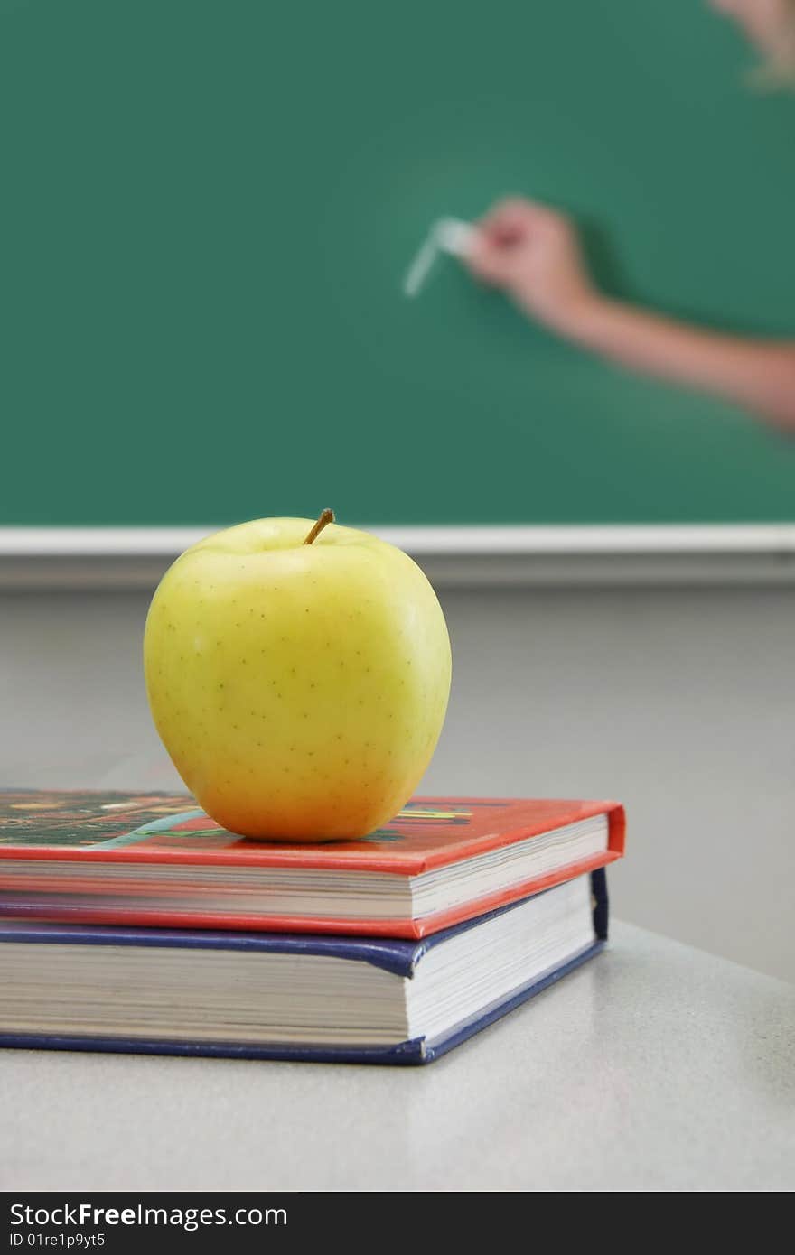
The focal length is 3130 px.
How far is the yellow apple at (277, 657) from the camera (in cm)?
75.0
